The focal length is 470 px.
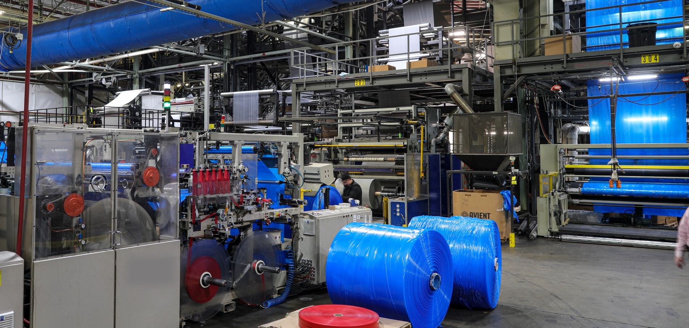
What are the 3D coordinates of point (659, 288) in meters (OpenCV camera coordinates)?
(4.44, 1.76, 6.66)

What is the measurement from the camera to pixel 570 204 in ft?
43.4

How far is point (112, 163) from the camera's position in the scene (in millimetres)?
4523

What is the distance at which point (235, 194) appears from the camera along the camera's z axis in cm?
555

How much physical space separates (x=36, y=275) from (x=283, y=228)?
3.52 m

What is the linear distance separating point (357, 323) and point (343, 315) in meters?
0.19

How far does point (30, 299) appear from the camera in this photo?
3932 mm

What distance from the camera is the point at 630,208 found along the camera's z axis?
1036 cm

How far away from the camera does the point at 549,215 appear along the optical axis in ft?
34.3

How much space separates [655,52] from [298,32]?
8.90 metres

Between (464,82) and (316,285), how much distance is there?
5.91 meters

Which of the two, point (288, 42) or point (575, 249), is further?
point (288, 42)

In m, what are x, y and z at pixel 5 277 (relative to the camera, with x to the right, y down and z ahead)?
(-2.63, 0.88, 3.66)

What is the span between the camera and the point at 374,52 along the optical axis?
14.4m

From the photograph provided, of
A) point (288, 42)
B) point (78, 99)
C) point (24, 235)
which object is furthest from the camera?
point (78, 99)

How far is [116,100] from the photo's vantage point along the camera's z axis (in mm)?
11945

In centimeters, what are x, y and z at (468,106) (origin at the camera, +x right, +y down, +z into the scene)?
(256, -118, 976)

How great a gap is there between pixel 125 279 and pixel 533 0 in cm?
1007

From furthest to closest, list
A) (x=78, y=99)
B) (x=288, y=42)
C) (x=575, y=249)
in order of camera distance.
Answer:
(x=78, y=99) → (x=288, y=42) → (x=575, y=249)

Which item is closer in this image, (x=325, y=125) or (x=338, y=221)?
(x=338, y=221)

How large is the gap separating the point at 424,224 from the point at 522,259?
11.4 ft

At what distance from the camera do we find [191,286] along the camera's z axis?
517cm

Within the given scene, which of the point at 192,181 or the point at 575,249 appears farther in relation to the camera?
the point at 575,249
